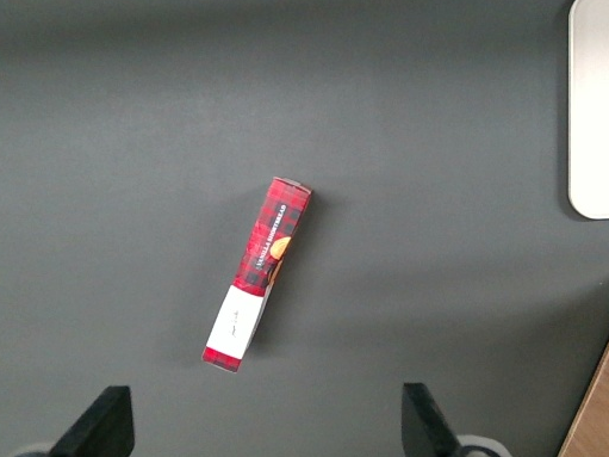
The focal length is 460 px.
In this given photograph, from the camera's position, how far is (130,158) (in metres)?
0.546

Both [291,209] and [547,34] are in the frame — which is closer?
[291,209]

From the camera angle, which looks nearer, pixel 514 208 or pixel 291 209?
pixel 291 209

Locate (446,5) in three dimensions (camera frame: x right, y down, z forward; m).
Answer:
(0.158, -0.249, 0.522)

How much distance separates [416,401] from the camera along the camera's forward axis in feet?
0.411

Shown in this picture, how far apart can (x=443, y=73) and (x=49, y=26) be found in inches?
17.96

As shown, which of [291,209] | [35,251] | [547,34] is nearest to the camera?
[291,209]

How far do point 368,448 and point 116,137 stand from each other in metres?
0.497

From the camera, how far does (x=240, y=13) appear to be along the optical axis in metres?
0.527

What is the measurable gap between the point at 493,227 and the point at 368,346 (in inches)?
8.16

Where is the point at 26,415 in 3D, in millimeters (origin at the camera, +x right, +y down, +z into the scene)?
(-363, 245, 589)

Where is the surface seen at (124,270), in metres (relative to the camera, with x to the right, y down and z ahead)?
(-0.221, 0.051, 0.562)

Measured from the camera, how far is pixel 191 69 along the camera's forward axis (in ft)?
1.756

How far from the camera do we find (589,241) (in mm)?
549

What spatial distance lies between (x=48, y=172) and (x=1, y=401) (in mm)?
307

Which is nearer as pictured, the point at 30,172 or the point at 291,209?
the point at 291,209

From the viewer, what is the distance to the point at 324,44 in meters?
0.529

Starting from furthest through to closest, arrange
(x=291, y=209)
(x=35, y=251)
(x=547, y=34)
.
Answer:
(x=35, y=251)
(x=547, y=34)
(x=291, y=209)

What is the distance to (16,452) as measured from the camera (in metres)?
0.621

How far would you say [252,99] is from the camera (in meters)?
0.538

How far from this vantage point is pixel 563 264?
55.3cm

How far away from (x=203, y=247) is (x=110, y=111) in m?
0.193

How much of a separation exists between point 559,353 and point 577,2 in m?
0.404
